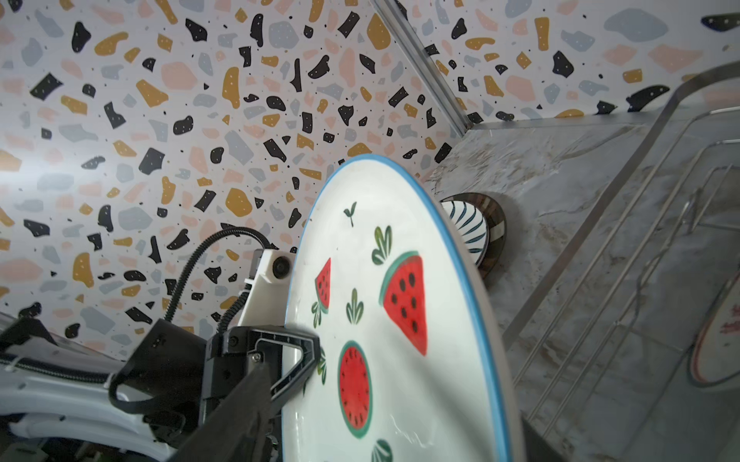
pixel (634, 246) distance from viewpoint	27.1cm
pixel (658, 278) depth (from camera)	24.2cm
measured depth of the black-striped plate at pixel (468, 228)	42.4cm
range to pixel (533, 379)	26.4cm
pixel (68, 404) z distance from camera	28.8cm
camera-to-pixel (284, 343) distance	20.4cm
